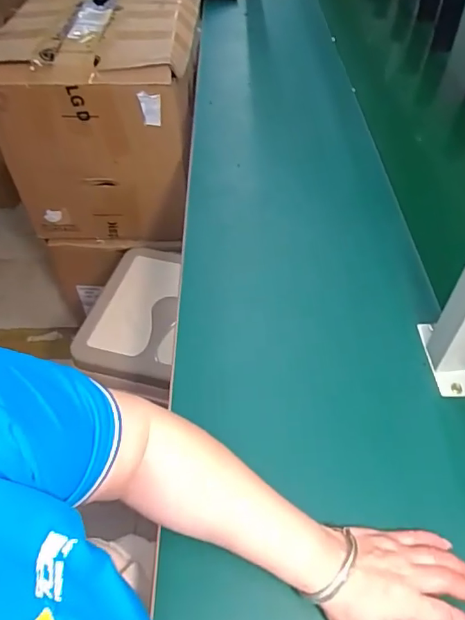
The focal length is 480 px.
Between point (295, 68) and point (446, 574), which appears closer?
point (446, 574)

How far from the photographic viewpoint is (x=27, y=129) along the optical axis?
3.042ft

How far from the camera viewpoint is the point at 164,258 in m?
1.058

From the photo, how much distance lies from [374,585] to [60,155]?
35.65 inches

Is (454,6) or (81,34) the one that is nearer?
(81,34)

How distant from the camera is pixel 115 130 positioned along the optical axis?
91.1 cm

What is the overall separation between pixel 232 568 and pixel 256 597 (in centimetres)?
3.1

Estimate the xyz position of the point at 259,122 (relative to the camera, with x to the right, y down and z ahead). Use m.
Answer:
(0.055, -0.392, 0.954)

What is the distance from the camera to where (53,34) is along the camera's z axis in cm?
87.7

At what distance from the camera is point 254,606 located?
44.9cm

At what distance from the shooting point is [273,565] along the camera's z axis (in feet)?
1.376

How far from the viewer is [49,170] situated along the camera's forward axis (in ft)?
3.278

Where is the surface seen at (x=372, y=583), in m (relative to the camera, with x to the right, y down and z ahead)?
(0.113, 0.215, 0.410)

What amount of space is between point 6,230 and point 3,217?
0.062 metres

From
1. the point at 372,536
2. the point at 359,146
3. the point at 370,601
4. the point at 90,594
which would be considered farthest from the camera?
the point at 359,146

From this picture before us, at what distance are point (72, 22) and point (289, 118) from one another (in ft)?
1.584

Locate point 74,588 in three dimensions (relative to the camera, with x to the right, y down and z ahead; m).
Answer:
(-0.081, 0.141, 0.274)

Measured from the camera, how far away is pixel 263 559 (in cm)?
42.2

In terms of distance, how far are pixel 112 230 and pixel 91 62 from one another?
1.309 ft

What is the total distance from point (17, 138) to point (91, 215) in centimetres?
22.5

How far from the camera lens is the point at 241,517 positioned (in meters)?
0.419

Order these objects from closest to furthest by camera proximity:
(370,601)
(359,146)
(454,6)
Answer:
1. (370,601)
2. (359,146)
3. (454,6)

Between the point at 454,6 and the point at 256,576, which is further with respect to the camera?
the point at 454,6
